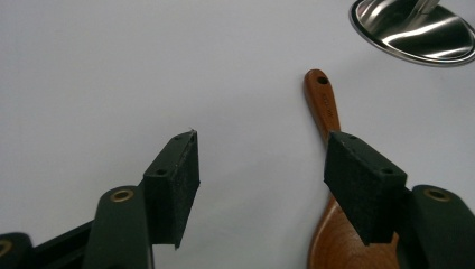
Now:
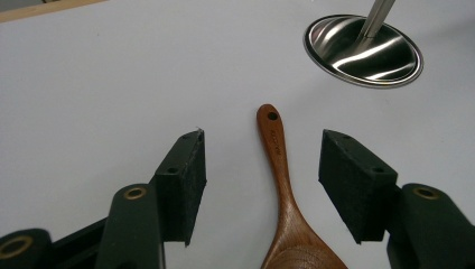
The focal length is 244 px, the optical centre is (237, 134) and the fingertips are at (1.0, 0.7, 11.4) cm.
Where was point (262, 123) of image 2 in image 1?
[312, 87]
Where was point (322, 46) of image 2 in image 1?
[369, 20]
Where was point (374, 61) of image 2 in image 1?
[429, 38]
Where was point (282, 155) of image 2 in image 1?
[335, 118]
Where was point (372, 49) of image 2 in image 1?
[427, 27]
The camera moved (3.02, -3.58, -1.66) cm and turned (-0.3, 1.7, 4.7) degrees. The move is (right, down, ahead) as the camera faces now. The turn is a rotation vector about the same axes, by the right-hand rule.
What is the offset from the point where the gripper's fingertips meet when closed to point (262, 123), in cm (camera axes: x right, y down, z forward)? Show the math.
Same point in image 1: (312, 87)
Lens distortion: small
Without the rotation = (312, 87) rotated by (0.3, -1.7, -4.7) degrees = (300, 80)
Parallax in y = 80 - 123 = -43 px
Pixels from centre = 80 - 134 = -54 px
Depth = (focal length * move down - pixels from centre * move ahead) / parallax = (244 * (-3.58) - (-54) * (-1.66)) / (-43) = (-873.52 - 89.64) / (-43) = -963.16 / (-43) = 22.4 cm
Right of the camera = (x - centre x) * depth / focal length = (262 - 237) * 22.4 / 244 = 2.3 cm
Down from the camera = (y - centre y) * depth / focal length = (123 - 134) * 22.4 / 244 = -1.0 cm
From the fingertips = (right, down, depth) - fingertips = (2.3, -1.0, 22.4) - (1.0, 0.7, 11.4) = (1.3, -1.7, 11.0) cm
Would closing now pinch that exact spot? no
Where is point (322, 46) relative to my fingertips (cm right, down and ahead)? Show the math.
Same point in image 1: (369, 20)
Lens distortion: small
Without the rotation = (369, 20) rotated by (0.3, -1.7, -4.7) degrees = (350, 10)
Parallax in y = 10 - 46 = -36 px
Pixels from centre = 10 - 134 = -124 px
Depth = (focal length * move down - pixels from centre * move ahead) / parallax = (244 * (-3.58) - (-124) * (-1.66)) / (-36) = (-873.52 - 205.84) / (-36) = -1079.36 / (-36) = 30.0 cm
Right of the camera = (x - centre x) * depth / focal length = (322 - 237) * 30.0 / 244 = 10.5 cm
Down from the camera = (y - centre y) * depth / focal length = (46 - 134) * 30.0 / 244 = -10.8 cm
From the fingertips = (right, down, depth) - fingertips = (10.5, -10.8, 30.0) - (1.0, 0.7, 11.4) = (9.5, -11.5, 18.6) cm
Would closing now pinch that exact spot? no
